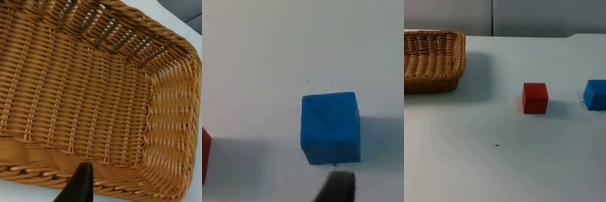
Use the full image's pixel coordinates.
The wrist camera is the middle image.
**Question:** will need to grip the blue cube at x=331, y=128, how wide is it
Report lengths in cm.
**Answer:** Approximately 5.1 centimeters.

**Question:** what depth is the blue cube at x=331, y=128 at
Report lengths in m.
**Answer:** The blue cube at x=331, y=128 sits about 0.433 meters away.

